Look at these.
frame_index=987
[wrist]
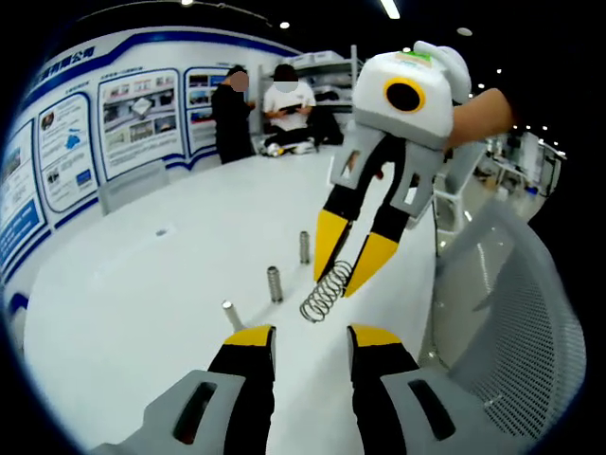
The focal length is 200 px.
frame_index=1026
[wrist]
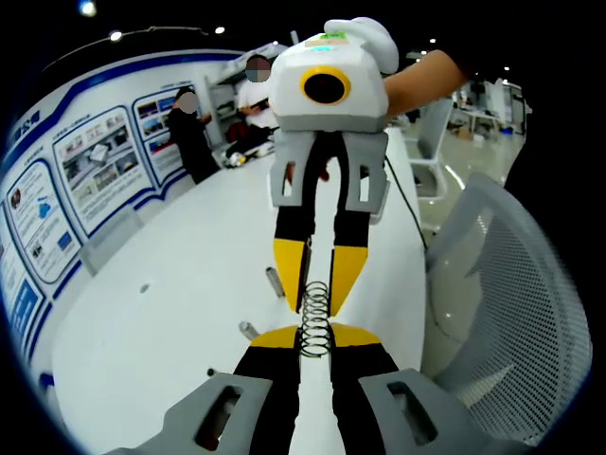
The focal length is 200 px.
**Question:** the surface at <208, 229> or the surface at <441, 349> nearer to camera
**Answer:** the surface at <441, 349>

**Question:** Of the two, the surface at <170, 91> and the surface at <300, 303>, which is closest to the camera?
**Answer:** the surface at <300, 303>

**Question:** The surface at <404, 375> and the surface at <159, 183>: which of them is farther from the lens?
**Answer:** the surface at <159, 183>

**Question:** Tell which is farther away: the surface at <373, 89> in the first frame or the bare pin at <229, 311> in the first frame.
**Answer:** the bare pin at <229, 311> in the first frame

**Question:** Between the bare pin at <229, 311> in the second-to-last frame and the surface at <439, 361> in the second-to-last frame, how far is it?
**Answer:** 278 mm

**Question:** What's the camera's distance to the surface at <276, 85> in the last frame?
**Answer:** 93 mm

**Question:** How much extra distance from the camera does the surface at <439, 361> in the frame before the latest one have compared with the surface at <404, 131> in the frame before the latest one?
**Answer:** 64 mm

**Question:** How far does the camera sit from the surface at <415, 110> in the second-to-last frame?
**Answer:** 98 mm

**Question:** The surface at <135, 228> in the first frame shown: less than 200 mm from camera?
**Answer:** no

